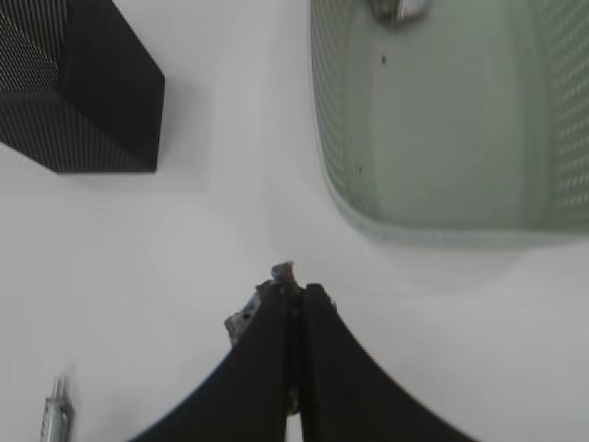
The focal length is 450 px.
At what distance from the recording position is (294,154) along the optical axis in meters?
0.297

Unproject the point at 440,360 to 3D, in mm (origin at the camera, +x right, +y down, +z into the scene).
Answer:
(82, 89, 258)

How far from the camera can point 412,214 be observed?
0.277 m

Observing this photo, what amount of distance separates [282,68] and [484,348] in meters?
0.217

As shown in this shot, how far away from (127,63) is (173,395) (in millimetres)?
196

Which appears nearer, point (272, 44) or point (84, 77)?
point (84, 77)

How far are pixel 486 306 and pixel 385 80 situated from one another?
0.505 ft

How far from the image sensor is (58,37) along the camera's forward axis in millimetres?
277

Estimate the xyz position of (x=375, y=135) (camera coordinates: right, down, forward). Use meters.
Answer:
(0.051, -0.044, 0.292)

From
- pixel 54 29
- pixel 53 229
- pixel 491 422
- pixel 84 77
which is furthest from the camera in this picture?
pixel 53 229

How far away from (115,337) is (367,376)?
0.800 feet

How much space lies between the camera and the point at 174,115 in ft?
1.029

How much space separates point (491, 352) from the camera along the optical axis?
256mm

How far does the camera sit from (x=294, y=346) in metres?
0.109

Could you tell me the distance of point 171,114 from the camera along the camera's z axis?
12.36 inches

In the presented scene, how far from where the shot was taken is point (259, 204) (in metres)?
0.291

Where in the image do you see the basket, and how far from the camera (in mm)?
[443, 119], 290 mm

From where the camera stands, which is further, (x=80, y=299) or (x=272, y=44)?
(x=272, y=44)
